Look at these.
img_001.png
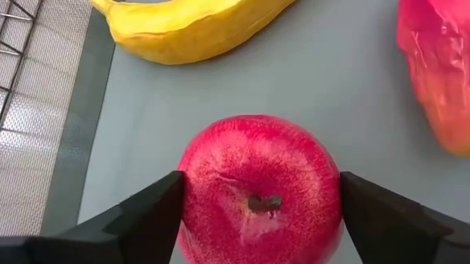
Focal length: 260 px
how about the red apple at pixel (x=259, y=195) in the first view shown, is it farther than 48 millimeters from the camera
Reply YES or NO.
YES

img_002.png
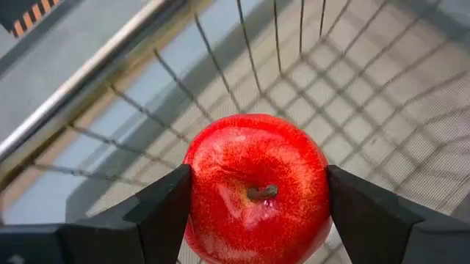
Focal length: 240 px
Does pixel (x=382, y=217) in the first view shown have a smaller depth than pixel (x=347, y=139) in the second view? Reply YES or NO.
YES

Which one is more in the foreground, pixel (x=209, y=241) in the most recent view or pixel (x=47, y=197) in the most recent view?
pixel (x=209, y=241) in the most recent view

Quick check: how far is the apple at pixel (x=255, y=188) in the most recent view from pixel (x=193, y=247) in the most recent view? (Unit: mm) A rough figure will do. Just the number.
36

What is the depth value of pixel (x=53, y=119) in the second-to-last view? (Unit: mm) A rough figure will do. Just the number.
184

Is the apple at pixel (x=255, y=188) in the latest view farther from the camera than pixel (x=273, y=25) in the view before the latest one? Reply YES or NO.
NO

